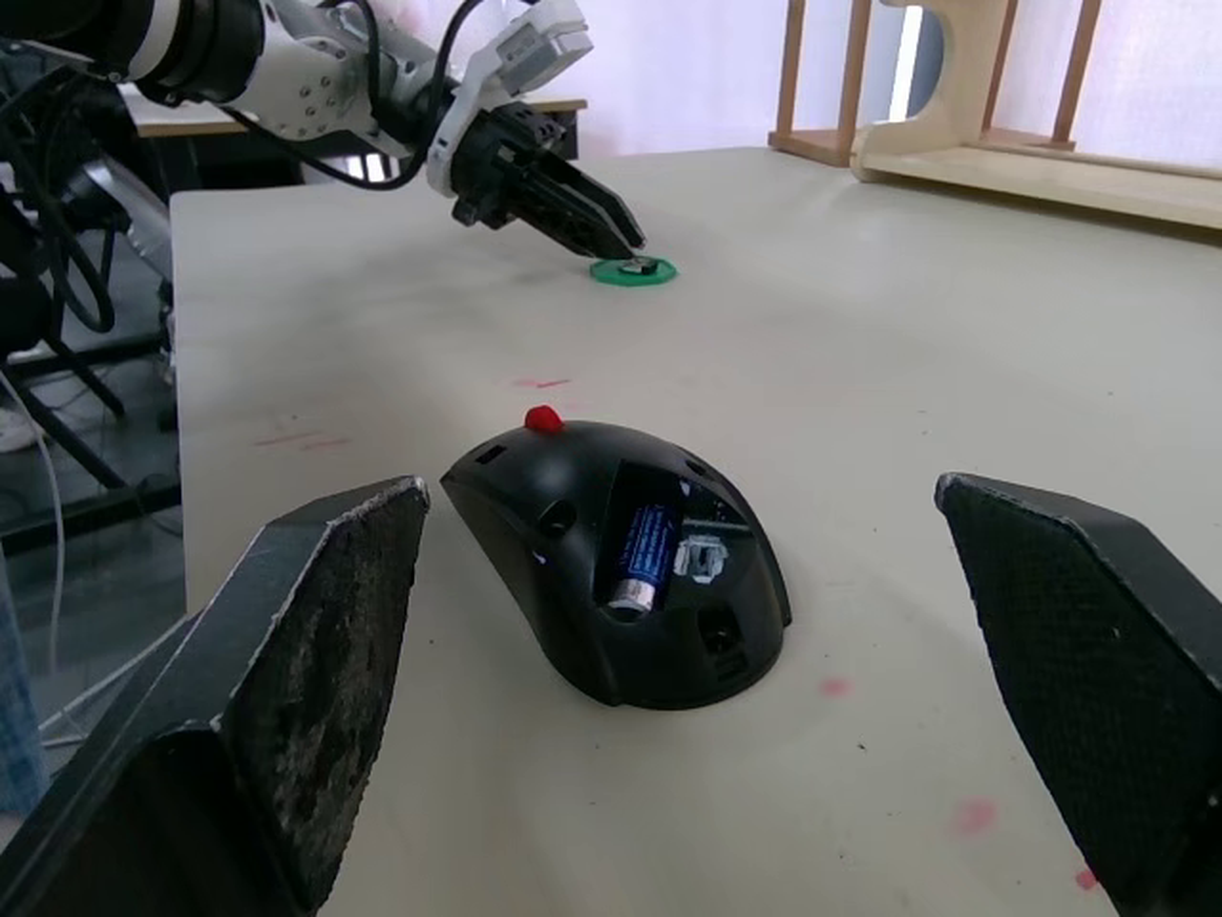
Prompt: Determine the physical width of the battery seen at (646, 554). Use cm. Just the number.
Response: 1

